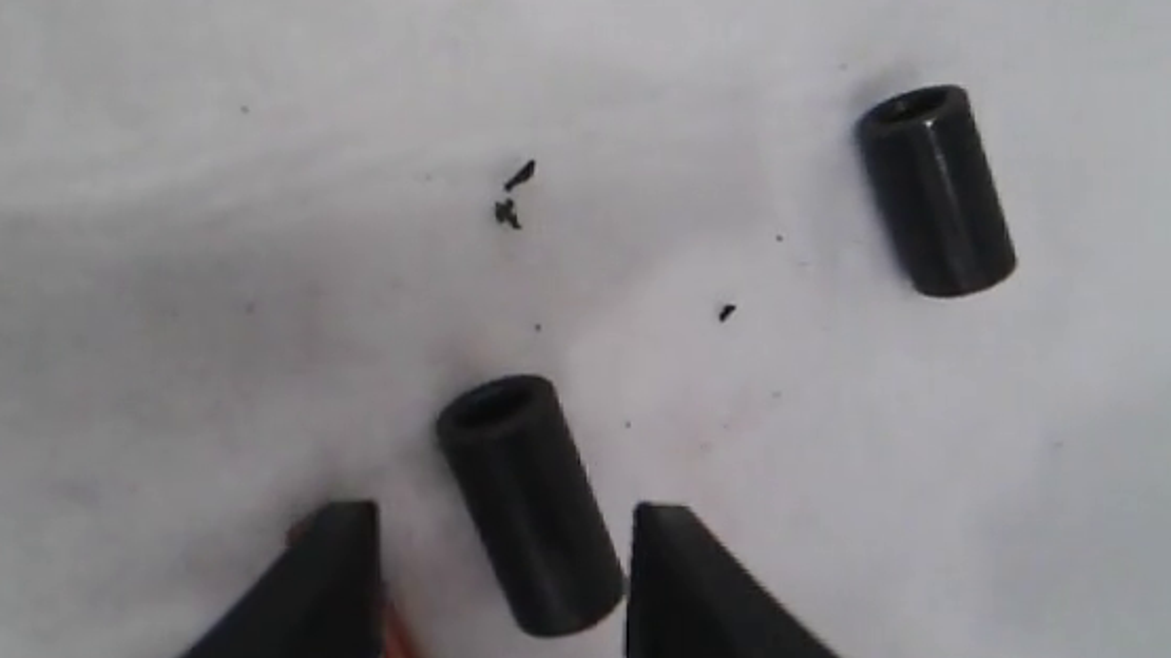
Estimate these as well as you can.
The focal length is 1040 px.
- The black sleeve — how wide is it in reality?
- The span of the black sleeve from edge to edge is 1.7 centimetres.
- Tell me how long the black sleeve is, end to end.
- In real life, the black sleeve is about 3.7 centimetres long.
